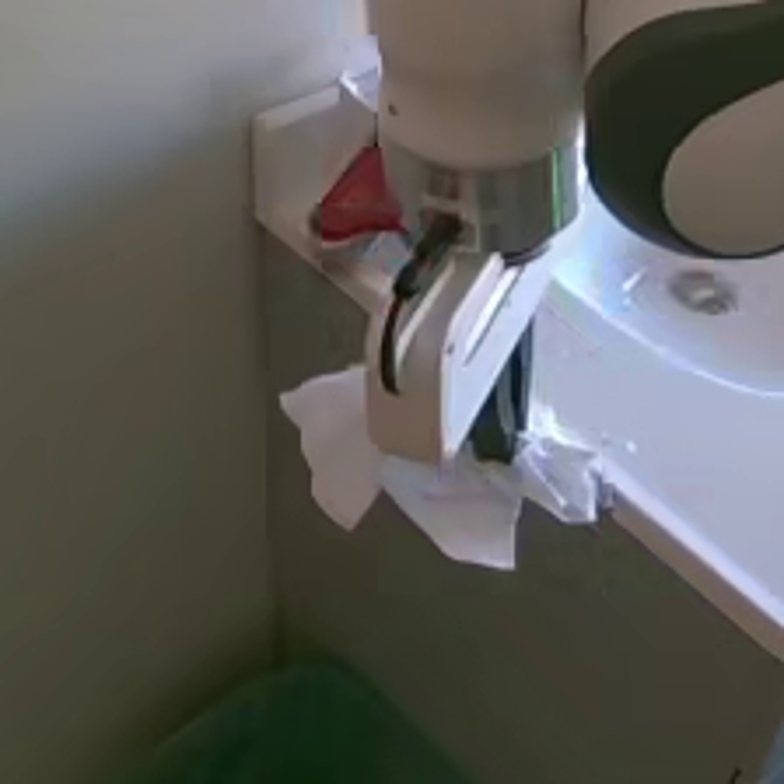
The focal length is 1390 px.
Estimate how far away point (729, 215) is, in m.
0.468
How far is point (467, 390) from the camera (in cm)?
60.2
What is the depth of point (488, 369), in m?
0.622
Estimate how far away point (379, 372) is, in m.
0.569
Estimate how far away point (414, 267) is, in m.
0.556
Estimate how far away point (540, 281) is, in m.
0.666
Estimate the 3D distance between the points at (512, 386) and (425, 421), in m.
0.121
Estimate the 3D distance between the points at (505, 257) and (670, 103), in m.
0.169
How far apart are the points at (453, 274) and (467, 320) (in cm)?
2.0
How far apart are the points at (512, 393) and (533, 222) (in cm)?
14.2
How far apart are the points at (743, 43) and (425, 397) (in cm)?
20.9
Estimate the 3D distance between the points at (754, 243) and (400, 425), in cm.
18.4
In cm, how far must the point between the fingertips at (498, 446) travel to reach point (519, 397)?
3.8
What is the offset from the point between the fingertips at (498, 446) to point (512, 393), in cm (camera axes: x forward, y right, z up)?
-3.7, 1.0, 3.0
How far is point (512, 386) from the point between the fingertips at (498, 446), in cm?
5.4
